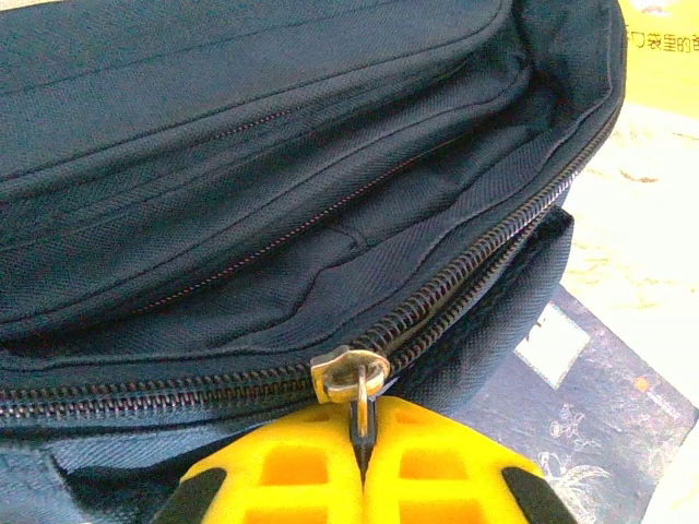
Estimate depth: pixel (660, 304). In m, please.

0.272 m

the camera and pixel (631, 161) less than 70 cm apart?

Yes

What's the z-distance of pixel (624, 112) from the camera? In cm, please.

30.1 cm

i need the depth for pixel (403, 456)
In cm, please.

7.0 cm

